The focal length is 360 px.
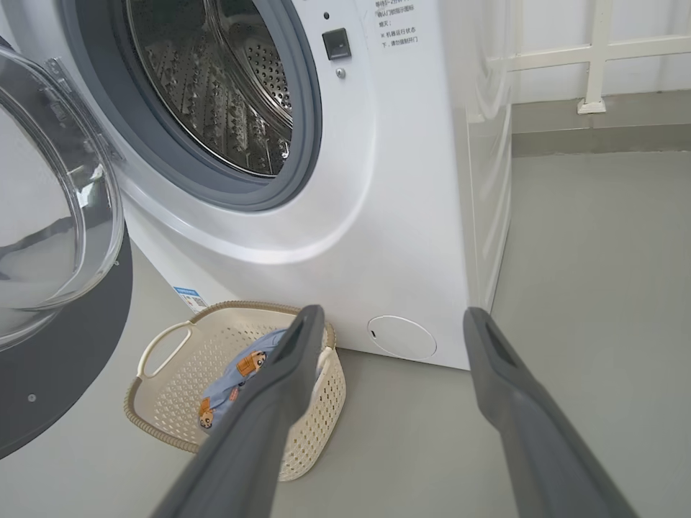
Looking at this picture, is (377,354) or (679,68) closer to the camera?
(377,354)

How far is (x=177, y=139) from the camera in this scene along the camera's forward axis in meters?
0.53

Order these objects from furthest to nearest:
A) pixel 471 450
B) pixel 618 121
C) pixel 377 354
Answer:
pixel 618 121
pixel 377 354
pixel 471 450

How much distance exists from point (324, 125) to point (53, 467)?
29.66 inches

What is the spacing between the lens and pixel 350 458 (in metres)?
0.50

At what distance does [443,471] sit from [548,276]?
38.4cm

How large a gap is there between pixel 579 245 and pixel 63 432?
1043mm

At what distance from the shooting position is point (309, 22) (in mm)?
287

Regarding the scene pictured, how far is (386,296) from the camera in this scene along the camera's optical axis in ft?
1.52

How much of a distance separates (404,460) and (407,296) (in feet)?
0.75

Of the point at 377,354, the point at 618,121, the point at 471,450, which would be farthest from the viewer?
the point at 618,121

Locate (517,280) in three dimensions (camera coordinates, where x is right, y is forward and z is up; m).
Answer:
(0.321, 0.632, -0.041)

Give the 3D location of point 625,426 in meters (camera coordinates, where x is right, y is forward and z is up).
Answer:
(0.355, 0.409, -0.214)

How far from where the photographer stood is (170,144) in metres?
0.52

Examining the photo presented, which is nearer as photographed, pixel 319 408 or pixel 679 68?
pixel 319 408

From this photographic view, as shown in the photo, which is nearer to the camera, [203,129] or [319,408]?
[319,408]

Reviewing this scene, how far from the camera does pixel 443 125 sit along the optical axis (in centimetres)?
28.6

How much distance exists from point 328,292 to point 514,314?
0.32 metres

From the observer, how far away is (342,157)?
361 millimetres

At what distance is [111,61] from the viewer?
1.469 feet

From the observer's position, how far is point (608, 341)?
49.2 centimetres

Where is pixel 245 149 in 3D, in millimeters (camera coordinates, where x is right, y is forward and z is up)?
(-182, 666, 202)

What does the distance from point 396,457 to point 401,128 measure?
0.42 metres
